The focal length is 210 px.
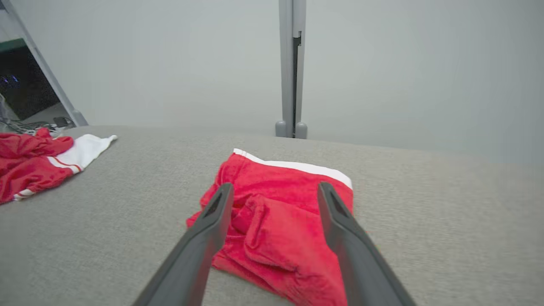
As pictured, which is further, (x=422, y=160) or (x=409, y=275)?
(x=422, y=160)

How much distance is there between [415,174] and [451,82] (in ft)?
1.370

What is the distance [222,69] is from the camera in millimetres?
672

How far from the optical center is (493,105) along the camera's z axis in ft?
1.792

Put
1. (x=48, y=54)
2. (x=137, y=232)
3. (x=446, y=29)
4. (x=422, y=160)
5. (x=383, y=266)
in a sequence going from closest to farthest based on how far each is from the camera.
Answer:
1. (x=383, y=266)
2. (x=137, y=232)
3. (x=422, y=160)
4. (x=446, y=29)
5. (x=48, y=54)

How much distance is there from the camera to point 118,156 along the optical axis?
36.8 centimetres

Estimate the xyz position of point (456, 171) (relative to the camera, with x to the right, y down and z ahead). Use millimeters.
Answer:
(282, 25, 313)

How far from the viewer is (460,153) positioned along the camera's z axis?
0.654m

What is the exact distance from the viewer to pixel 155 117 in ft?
2.877

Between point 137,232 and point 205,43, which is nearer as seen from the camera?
point 137,232

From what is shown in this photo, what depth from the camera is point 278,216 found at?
172 mm

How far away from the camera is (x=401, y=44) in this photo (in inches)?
20.36

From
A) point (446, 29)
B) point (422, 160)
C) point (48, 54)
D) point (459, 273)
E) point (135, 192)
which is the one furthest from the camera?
point (48, 54)

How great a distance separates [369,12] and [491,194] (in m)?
0.458

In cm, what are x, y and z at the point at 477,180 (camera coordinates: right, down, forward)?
(29.8, 3.8, 29.4)

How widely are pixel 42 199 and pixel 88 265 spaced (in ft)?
0.560

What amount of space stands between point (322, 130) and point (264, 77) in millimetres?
262

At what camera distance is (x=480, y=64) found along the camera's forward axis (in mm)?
497

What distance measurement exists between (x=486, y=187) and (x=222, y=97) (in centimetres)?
70.2

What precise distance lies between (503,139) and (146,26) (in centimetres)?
113.9

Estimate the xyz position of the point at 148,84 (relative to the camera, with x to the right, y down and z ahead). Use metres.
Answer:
(-0.454, -0.259, 0.778)

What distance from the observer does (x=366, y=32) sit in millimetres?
520

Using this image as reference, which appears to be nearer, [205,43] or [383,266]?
[383,266]
